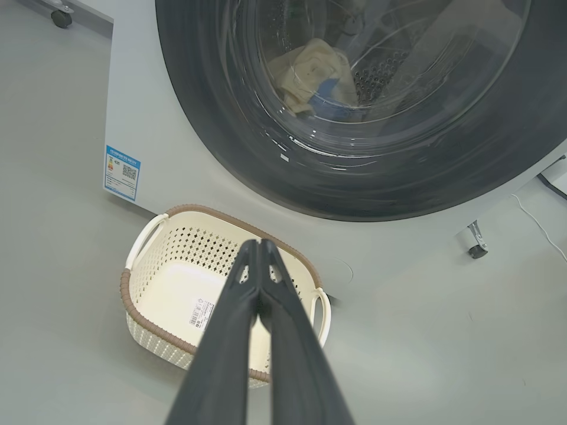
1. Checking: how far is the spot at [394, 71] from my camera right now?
393 mm
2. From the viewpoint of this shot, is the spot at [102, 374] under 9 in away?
No
